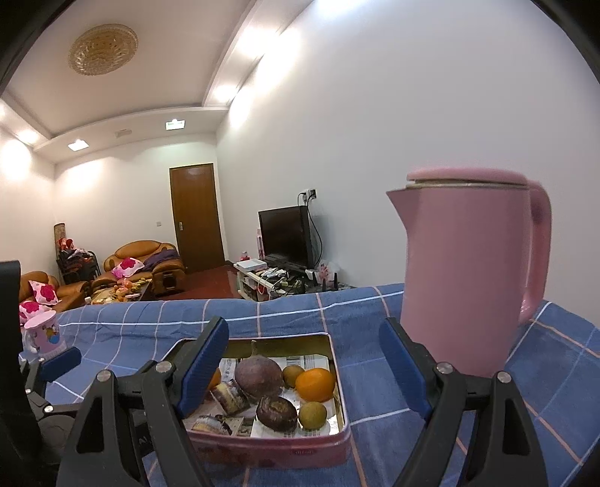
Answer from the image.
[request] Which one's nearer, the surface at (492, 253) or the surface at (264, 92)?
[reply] surface at (492, 253)
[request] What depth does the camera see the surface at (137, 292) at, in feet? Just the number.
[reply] 5.7
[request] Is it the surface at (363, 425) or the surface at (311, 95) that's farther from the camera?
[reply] surface at (311, 95)
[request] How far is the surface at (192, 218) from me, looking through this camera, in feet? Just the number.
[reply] 13.3
